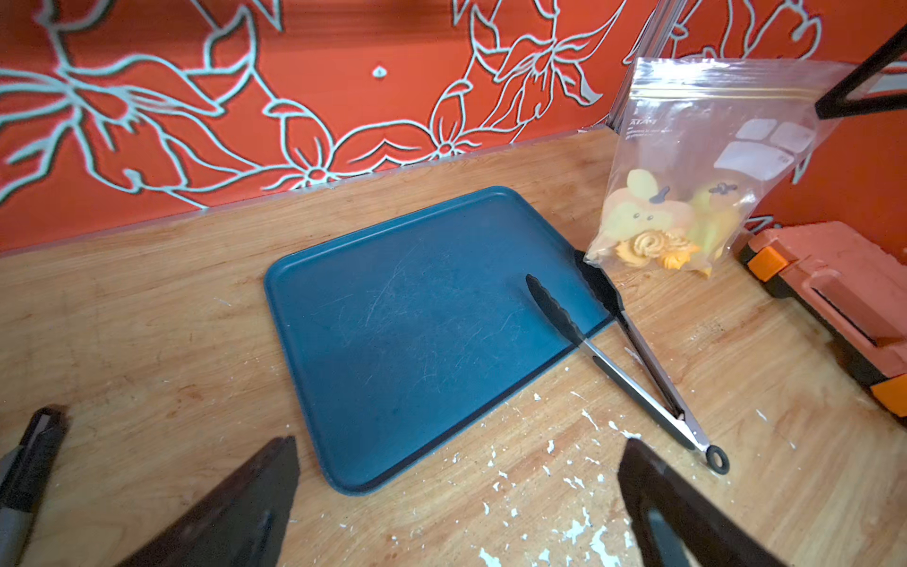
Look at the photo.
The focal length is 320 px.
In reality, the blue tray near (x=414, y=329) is thirty-six centimetres wide.
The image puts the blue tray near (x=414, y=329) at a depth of thirty-six centimetres.
